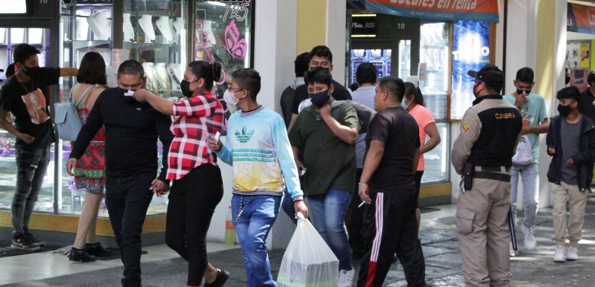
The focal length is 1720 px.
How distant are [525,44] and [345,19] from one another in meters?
6.36

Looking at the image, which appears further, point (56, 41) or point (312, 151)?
point (56, 41)

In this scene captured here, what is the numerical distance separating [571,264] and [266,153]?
6067 mm

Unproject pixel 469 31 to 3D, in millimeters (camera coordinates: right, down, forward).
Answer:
(2562, -1676, 25578)

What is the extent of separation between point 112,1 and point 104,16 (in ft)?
0.58

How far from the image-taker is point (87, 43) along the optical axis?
58.2 ft

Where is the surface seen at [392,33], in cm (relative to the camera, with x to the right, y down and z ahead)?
(142, -164, 2555)

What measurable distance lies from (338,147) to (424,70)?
11.0 metres

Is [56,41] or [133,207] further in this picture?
[56,41]

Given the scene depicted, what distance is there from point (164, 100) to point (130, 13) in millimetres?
6112

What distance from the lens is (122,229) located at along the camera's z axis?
12.8 metres

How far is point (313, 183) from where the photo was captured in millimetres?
13523

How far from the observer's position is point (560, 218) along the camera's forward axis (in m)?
17.4

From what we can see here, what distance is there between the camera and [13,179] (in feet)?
62.6

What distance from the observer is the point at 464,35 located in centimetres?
2566

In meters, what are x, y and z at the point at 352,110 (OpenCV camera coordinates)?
(0.44, -0.26, 13.75)

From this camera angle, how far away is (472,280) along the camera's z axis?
1319cm

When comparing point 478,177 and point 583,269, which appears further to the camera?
point 583,269

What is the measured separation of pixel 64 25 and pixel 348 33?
4.55 m

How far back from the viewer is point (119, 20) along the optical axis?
58.1 feet

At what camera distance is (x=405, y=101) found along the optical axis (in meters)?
16.7
